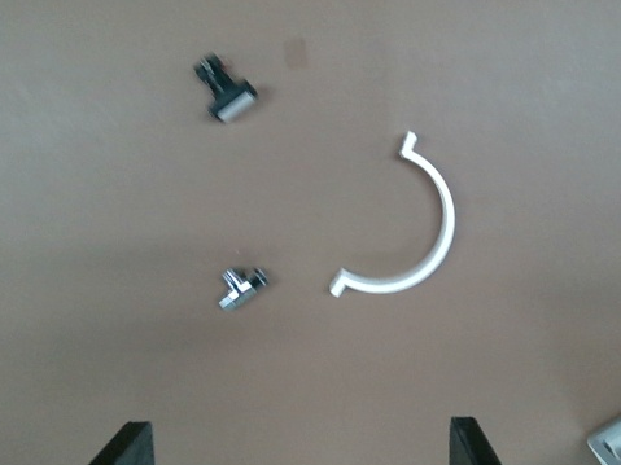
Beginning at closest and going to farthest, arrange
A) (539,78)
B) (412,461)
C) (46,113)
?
1. (539,78)
2. (46,113)
3. (412,461)

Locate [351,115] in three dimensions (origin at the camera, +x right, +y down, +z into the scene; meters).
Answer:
(0.046, -0.127, 0.547)

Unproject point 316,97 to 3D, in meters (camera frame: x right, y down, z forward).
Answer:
(0.008, -0.146, 0.546)

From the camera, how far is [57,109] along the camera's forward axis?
0.56 meters

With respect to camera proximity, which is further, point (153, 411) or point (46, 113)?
point (153, 411)

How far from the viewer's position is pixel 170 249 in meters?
0.58

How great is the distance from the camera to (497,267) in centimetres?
56.6

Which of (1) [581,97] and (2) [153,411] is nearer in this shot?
(1) [581,97]

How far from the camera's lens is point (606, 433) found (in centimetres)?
57.6

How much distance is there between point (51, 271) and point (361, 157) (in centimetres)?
38.2

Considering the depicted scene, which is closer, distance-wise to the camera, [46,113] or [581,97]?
[581,97]

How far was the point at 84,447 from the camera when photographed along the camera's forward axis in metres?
0.63

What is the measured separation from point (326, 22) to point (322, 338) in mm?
352

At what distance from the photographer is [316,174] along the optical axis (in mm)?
560

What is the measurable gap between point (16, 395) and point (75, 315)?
0.435 feet

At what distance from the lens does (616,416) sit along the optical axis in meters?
0.59

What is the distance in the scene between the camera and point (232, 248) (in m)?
0.58

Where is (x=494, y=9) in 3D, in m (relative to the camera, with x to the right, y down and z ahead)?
(0.194, -0.235, 0.521)

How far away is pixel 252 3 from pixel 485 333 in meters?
0.45

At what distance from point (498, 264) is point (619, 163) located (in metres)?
0.17

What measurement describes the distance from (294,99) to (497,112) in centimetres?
22.0

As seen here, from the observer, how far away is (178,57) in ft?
1.79

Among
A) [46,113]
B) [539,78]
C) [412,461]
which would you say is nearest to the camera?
[539,78]
